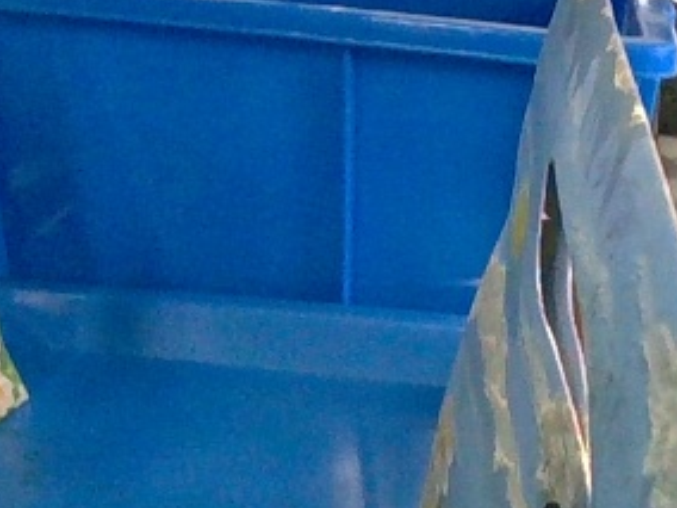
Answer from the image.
How far back from the lens is the spot at pixel (x=239, y=435)? (in inches) Format: JSON
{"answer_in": 17.3}

How far back from the lens is the spot at pixel (x=89, y=268)? (in inches) Format: JSON
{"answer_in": 20.6}

How far back from the lens is the spot at pixel (x=265, y=342)? (in inches) Format: JSON
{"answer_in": 19.2}

How far back from the lens is the spot at pixel (x=394, y=191)? (in inches) Format: JSON
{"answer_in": 18.0}

How far back from the lens is the spot at pixel (x=29, y=120)? (in inches) Format: JSON
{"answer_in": 19.5}

